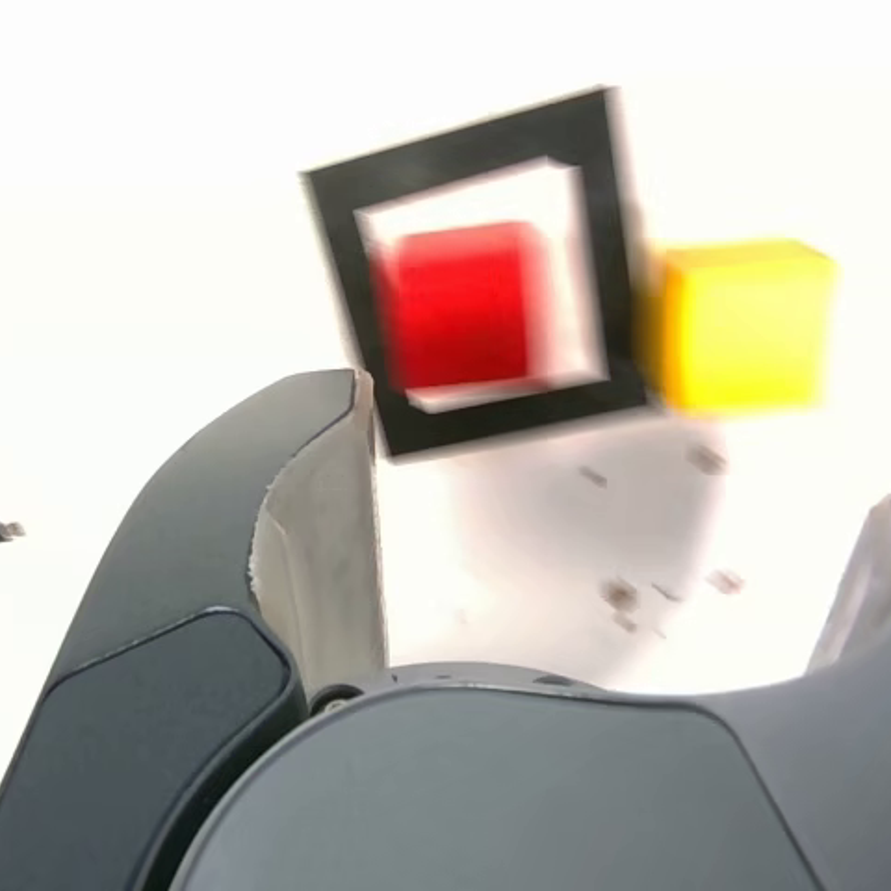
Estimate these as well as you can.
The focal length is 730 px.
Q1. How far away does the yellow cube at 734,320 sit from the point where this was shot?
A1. 18.9 cm.

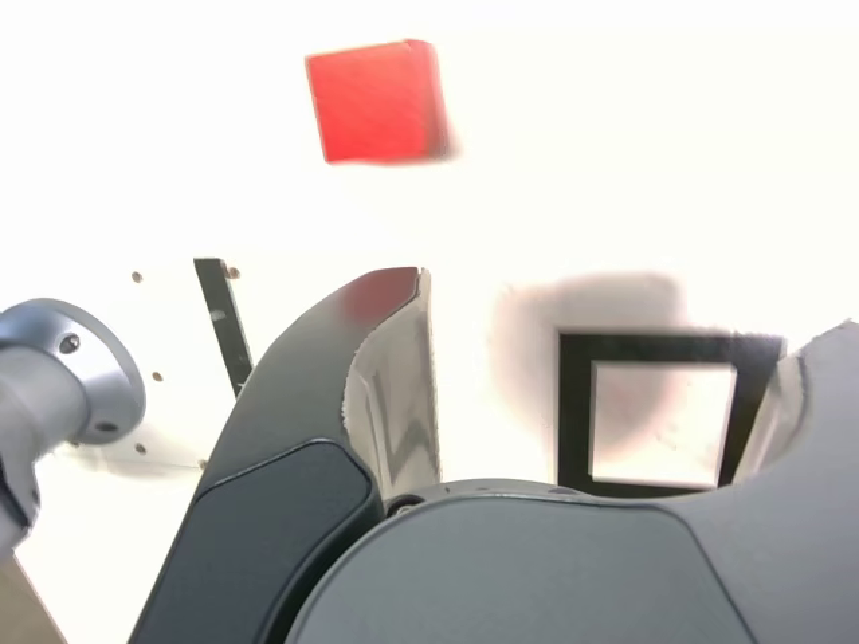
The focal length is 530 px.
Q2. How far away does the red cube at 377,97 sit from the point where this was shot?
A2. 20.0 cm.

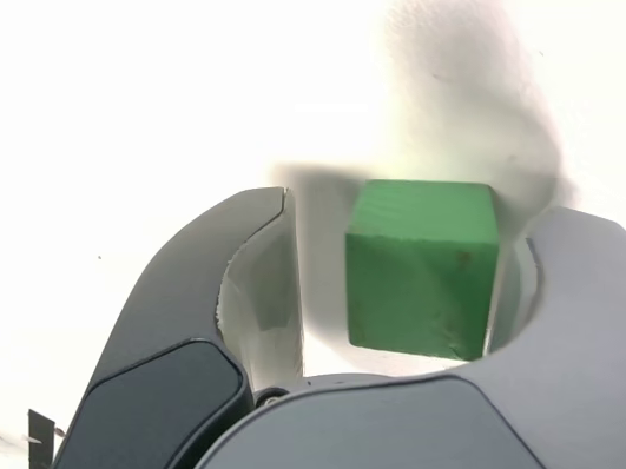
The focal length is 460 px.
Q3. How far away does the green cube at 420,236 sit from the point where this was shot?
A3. 11.6 cm.

